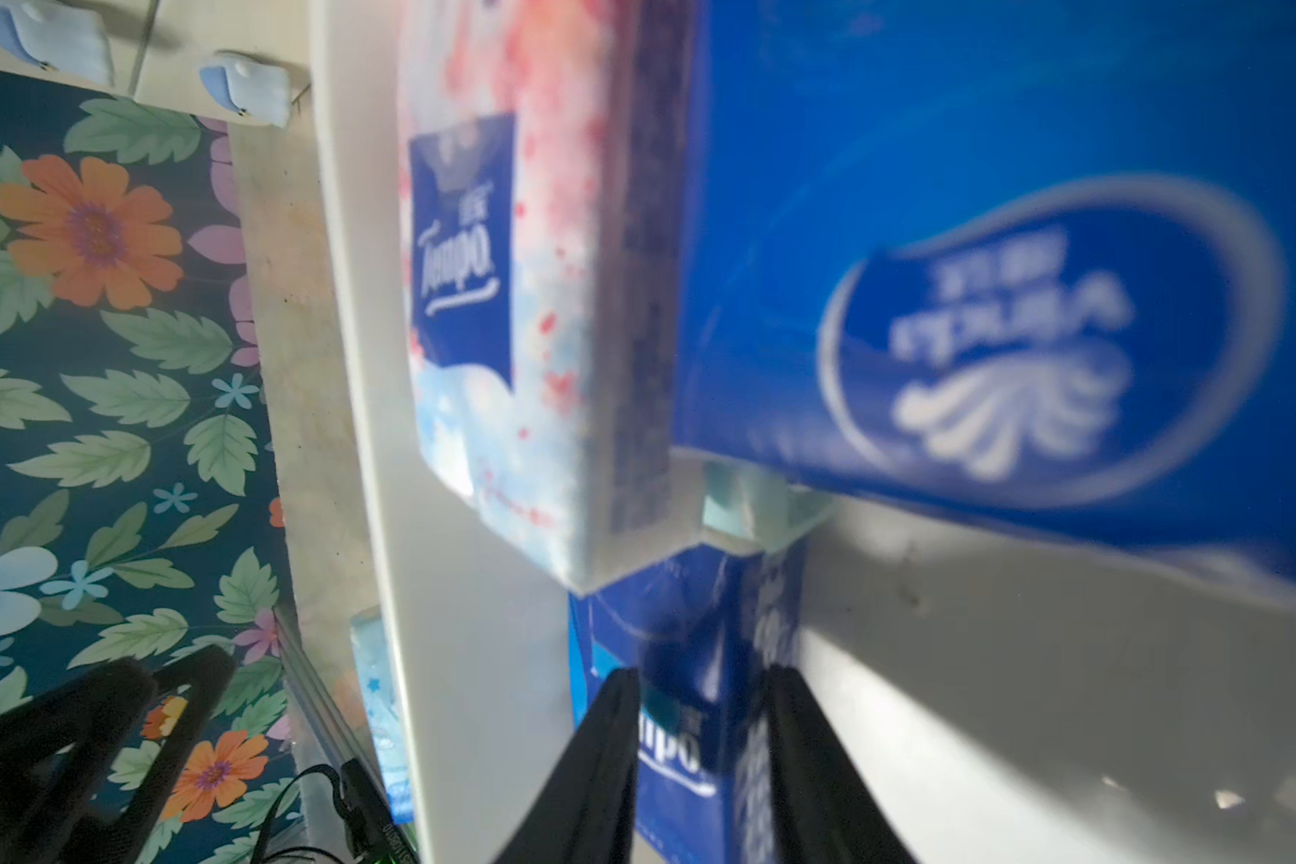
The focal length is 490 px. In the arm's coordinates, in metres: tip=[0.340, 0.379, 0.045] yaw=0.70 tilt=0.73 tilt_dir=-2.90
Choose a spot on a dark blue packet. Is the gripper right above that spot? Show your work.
Dark blue packet: at (677, 610)
Spot straight below the gripper: (683, 699)
Gap right in the image ~ 0.003 m
Gap up in the image ~ 0.020 m
Image right, in the arm's axes = (cos(yaw), sin(yaw)) = (cos(0.70), sin(0.70)) = (0.765, 0.644)
Image up, in the arm's axes = (-sin(yaw), cos(yaw)) = (-0.644, 0.765)
Move = gap right * image right + gap up * image up = 0.003 * (0.765, 0.644) + 0.020 * (-0.644, 0.765) = (-0.011, 0.017) m
Target = tip + move = (0.340, 0.379) + (-0.011, 0.017) = (0.329, 0.396) m
Length of the move = sqrt((-0.011)**2 + 0.017**2) = 0.02025 m
Lined up (within 0.02 m)? 0.02025 >= 0.02, so no
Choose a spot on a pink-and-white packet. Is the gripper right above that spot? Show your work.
Pink-and-white packet: at (495, 294)
Spot straight below the gripper: (683, 699)
Gap right in the image ~ 0.000 m
Gap up in the image ~ 0.069 m
Image right, in the arm's axes = (cos(yaw), sin(yaw)) = (cos(0.70), sin(0.70)) = (0.765, 0.644)
Image up, in the arm's axes = (-sin(yaw), cos(yaw)) = (-0.644, 0.765)
Move = gap right * image right + gap up * image up = 0.000 * (0.765, 0.644) + 0.069 * (-0.644, 0.765) = (-0.044, 0.053) m
Target = tip + move = (0.340, 0.379) + (-0.044, 0.053) = (0.296, 0.432) m
Length of the move = sqrt((-0.044)**2 + 0.053**2) = 0.069 m
Lined up (within 0.02 m)? 0.069 >= 0.02, so no
